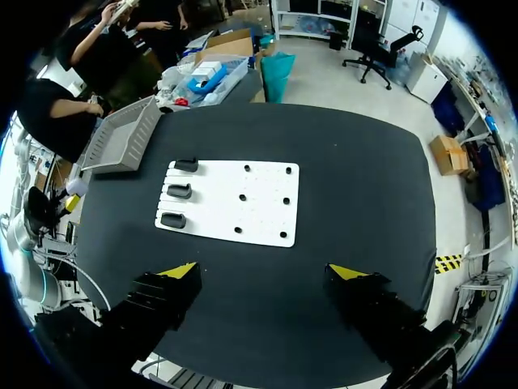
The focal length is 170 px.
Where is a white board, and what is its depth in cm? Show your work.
Location: (214, 211)
Opposite edges: (224, 239), (230, 161)
Size in the image = sqrt((230 - 224)**2 + (239 - 161)**2) = 78 px
Actual size ~ 15.6 cm
Depth = focal length * actual size / size in the image = 170 * 15.6 / 78 = 34.0 cm
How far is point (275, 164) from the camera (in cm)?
33.0
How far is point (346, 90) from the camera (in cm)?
133.4
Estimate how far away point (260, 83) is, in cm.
70.6
